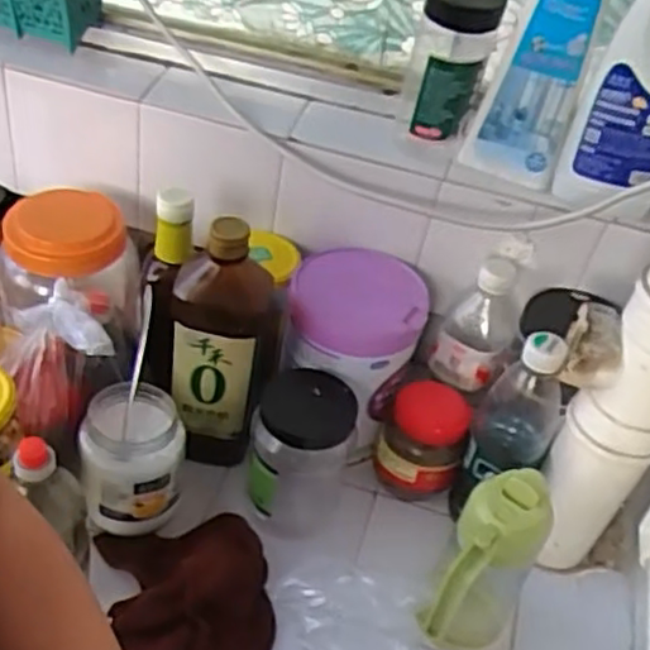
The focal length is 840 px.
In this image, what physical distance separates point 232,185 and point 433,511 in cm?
38.0

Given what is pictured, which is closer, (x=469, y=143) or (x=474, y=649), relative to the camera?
(x=474, y=649)

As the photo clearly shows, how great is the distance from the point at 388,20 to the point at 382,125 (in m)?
0.094

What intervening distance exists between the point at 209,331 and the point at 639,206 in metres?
0.383

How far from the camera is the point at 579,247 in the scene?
31.25 inches

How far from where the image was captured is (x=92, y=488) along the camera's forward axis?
0.699 meters

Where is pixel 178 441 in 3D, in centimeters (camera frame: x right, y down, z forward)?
(-12.7, 10.2, 71.0)

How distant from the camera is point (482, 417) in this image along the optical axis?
0.786 meters

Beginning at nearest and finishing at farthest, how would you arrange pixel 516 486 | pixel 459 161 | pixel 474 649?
pixel 516 486, pixel 474 649, pixel 459 161

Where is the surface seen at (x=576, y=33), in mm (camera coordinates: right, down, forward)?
(192, -224, 697)

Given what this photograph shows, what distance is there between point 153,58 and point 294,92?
0.480ft

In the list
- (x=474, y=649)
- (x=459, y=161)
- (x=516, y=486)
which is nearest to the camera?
(x=516, y=486)

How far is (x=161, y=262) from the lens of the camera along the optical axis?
79.0 centimetres

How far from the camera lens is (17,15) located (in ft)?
2.591

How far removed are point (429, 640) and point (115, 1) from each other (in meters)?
0.666

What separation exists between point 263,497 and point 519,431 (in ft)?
0.767

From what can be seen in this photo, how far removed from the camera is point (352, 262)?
821 mm

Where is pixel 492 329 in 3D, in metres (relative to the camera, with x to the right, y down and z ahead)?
(0.158, 0.006, 0.828)

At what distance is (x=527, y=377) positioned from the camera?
0.733m

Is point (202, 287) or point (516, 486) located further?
point (202, 287)

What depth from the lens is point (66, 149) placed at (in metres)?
0.866

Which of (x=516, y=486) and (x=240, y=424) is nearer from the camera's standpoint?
(x=516, y=486)

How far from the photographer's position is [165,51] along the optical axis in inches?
33.32
